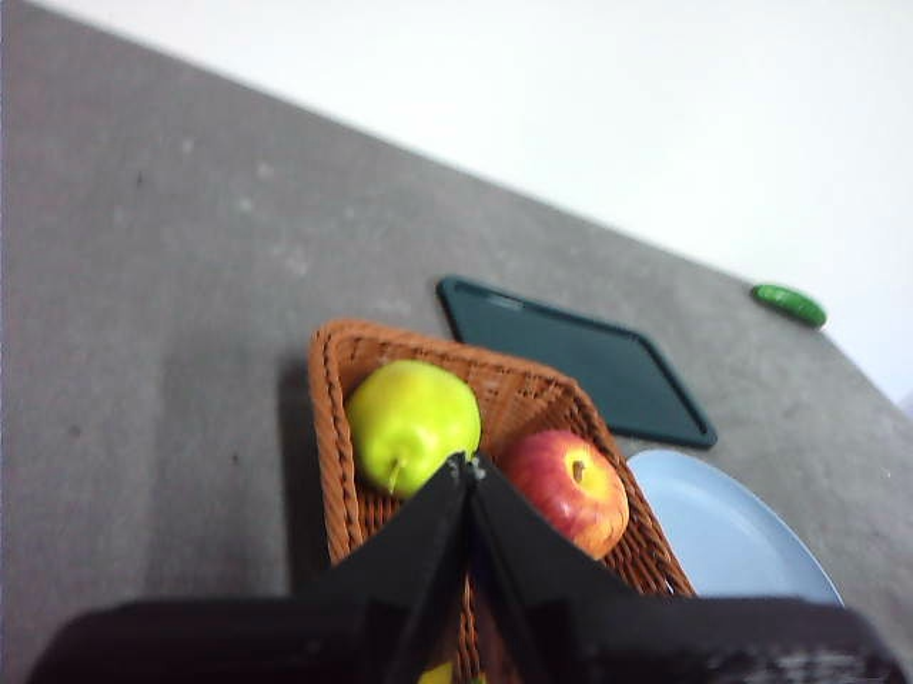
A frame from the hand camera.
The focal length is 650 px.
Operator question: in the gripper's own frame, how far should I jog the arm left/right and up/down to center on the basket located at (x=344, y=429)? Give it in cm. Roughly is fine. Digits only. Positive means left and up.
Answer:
6, -7
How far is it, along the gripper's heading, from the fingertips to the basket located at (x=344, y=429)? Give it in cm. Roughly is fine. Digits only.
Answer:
15
